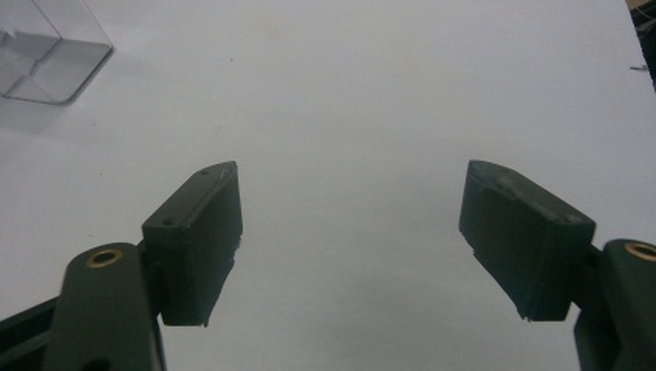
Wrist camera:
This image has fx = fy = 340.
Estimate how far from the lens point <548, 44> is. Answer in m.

0.222

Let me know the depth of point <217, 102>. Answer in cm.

20.3

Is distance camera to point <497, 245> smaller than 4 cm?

No.

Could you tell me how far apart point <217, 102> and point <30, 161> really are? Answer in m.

0.105

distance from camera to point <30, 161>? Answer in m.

0.183

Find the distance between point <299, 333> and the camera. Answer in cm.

13.5

